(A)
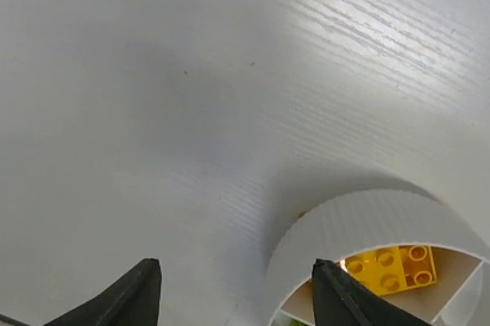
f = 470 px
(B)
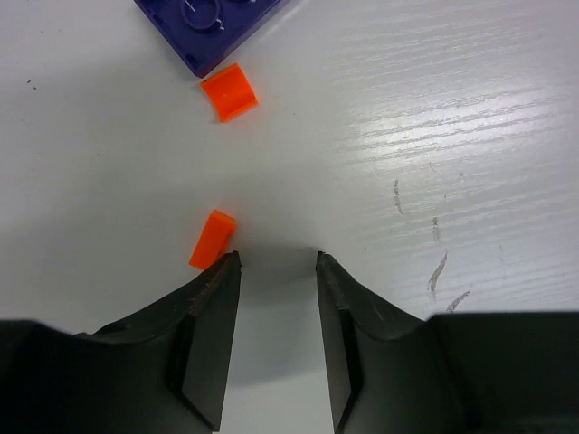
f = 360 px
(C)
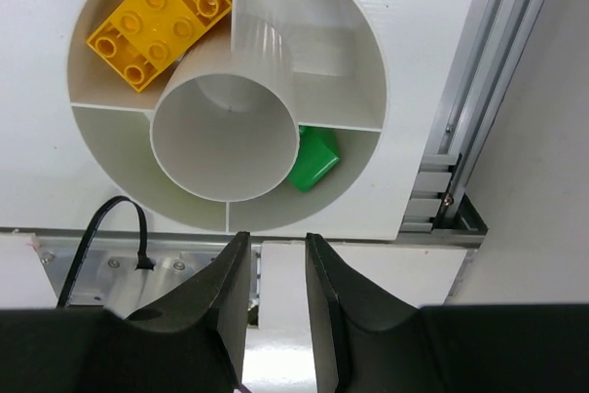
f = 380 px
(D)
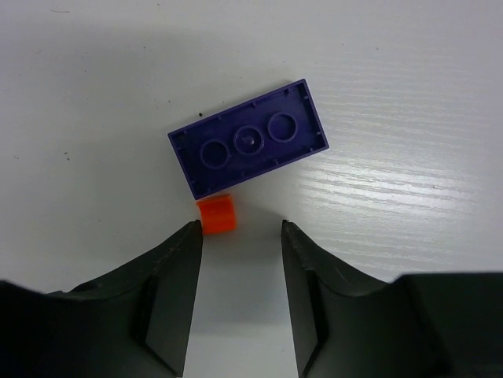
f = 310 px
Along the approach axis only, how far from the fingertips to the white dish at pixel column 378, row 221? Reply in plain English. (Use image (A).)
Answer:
Depth-wise, along the approach, the white dish at pixel column 378, row 221 lies in front of the fingers by 71mm.
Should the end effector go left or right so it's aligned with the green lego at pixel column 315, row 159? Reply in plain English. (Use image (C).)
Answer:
Relative to the gripper, the green lego at pixel column 315, row 159 is on the right.
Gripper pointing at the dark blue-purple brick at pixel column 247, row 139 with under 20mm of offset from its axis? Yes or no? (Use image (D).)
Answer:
No
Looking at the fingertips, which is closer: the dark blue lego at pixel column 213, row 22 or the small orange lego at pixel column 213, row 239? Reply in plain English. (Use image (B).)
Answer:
Measured against the dark blue lego at pixel column 213, row 22 and the small orange lego at pixel column 213, row 239, the gripper tips sit closer to the small orange lego.
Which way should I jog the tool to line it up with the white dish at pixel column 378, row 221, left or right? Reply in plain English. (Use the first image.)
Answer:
Compared with the jaws, the white dish at pixel column 378, row 221 is off to the right.
